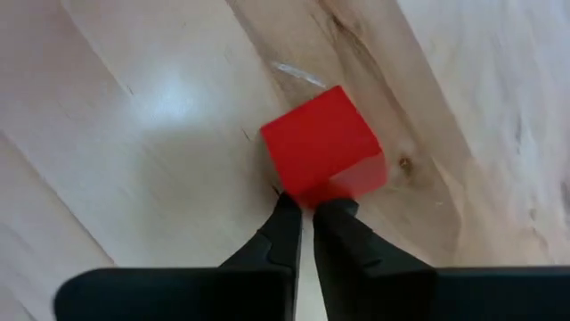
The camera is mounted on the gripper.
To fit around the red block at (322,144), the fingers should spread 3.1 cm.
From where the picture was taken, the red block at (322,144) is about 8.9 cm away.
